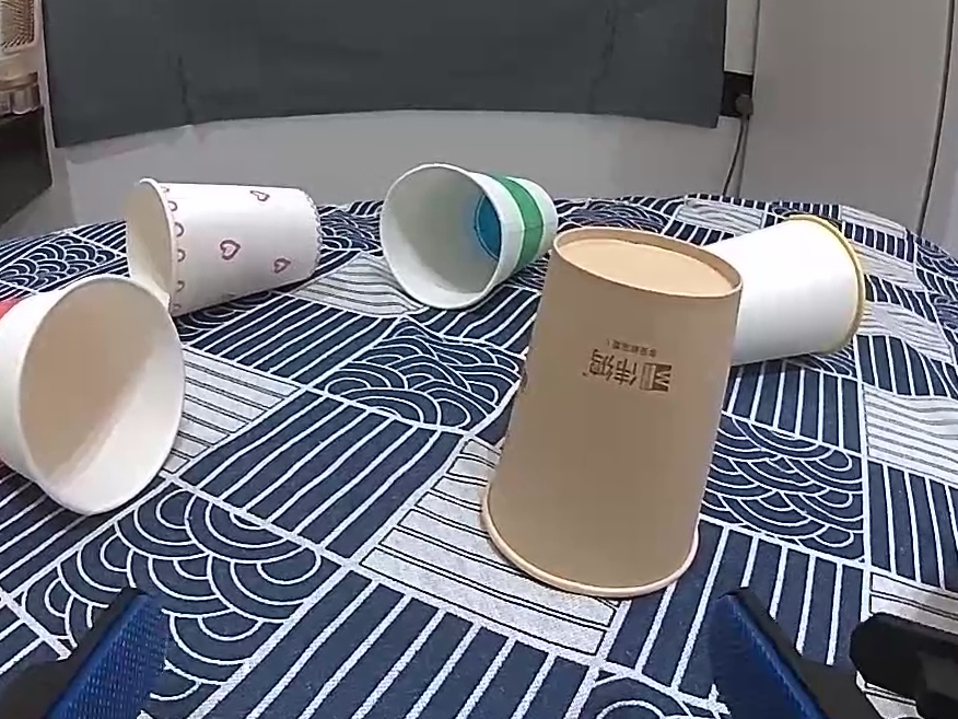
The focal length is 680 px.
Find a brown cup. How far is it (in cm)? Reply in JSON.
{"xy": [610, 416], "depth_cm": 15.8}
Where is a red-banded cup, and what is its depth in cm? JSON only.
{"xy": [53, 389], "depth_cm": 18.1}
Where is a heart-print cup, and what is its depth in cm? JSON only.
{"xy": [228, 241], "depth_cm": 30.7}
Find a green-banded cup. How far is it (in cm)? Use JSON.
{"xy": [468, 230], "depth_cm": 35.6}
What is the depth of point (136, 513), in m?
0.203
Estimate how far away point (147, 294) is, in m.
0.206
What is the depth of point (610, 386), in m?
0.155
